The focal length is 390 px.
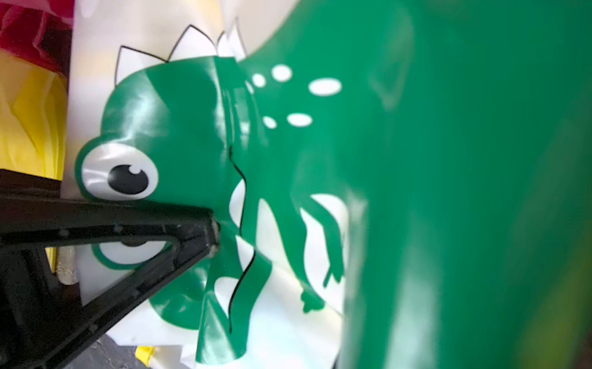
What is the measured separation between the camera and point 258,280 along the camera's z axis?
6.53 inches

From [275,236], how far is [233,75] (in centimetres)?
5.8

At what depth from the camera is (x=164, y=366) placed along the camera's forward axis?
0.219 meters

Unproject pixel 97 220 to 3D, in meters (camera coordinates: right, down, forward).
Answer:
(-0.065, 0.010, 0.156)

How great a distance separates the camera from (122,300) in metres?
0.169

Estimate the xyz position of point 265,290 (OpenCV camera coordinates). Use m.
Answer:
(-0.010, 0.038, 0.166)

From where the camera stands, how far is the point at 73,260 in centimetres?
17.1

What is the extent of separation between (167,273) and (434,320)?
10.6cm

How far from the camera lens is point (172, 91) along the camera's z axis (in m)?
0.158

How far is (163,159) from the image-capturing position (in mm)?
165

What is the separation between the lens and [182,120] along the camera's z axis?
16.1 cm

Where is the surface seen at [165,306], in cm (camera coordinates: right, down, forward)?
(-5.1, 4.5, 18.7)

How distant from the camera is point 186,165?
0.166 metres

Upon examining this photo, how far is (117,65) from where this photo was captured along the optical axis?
16.9 centimetres

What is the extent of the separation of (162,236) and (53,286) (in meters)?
0.044

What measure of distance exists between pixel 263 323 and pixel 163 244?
0.156ft

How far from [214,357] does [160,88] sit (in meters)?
0.103

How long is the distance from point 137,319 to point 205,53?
112 mm
